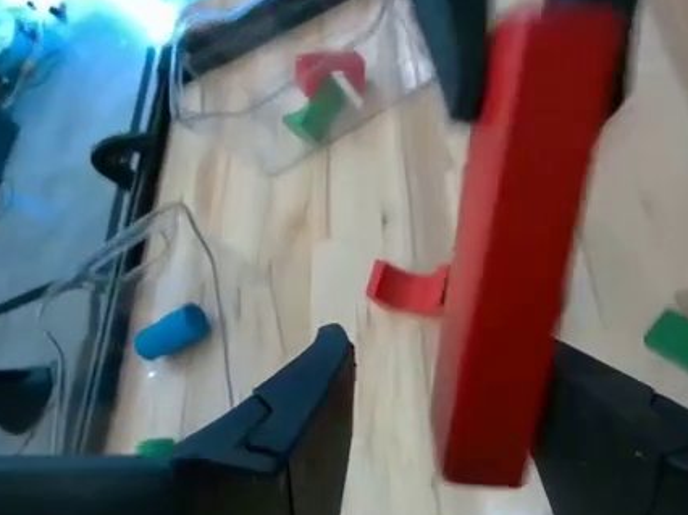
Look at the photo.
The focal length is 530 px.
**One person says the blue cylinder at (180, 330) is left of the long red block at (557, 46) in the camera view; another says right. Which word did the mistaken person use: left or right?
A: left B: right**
B

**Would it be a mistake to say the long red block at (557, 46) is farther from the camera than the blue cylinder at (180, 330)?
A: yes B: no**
A

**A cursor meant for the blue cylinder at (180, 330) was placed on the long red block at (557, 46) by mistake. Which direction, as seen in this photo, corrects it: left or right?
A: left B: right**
A

